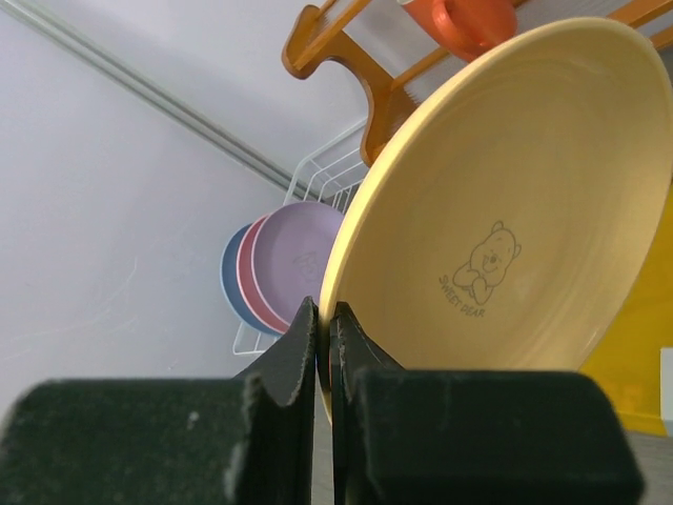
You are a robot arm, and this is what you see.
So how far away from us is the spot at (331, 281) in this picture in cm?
Somewhere near 12.7 cm.
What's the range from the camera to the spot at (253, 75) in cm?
68.0 cm, roughly.
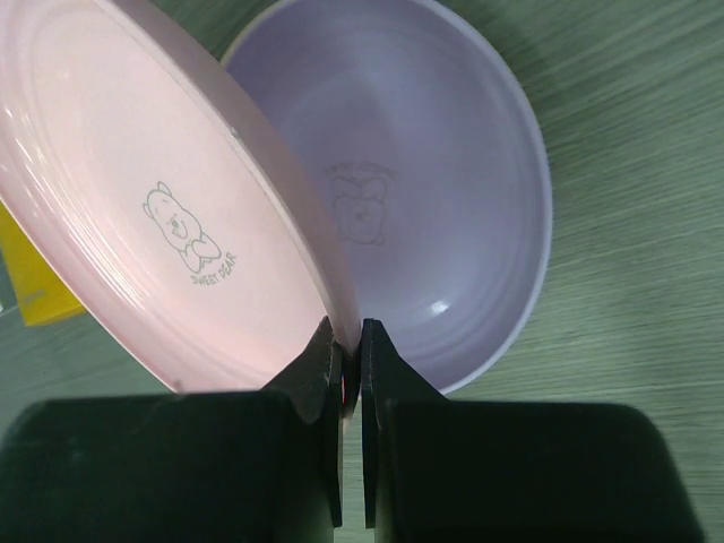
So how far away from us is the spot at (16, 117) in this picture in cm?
Somewhere near 18.5 cm.
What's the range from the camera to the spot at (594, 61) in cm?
17.5 cm, roughly.
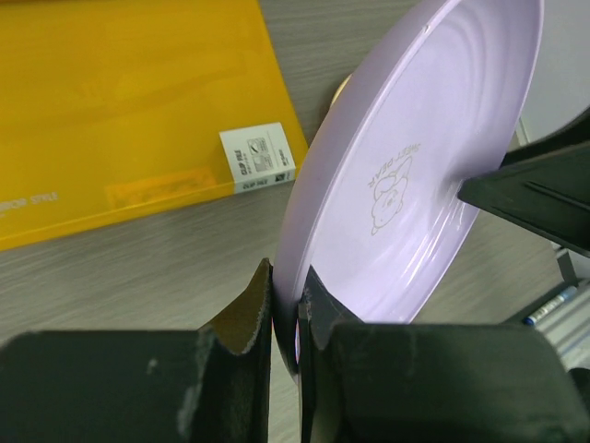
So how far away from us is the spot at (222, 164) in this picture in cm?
Somewhere near 35.8 cm.
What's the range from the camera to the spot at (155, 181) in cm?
33.2 cm, roughly.
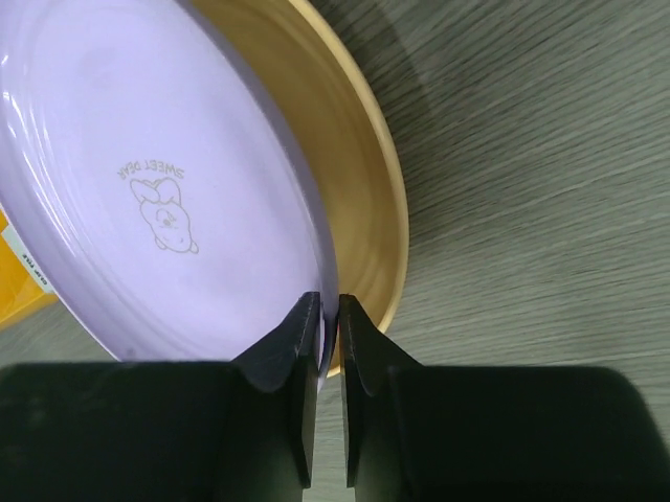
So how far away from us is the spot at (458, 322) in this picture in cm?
Somewhere near 17.5 cm.
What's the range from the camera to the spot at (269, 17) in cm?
13.5 cm, roughly.
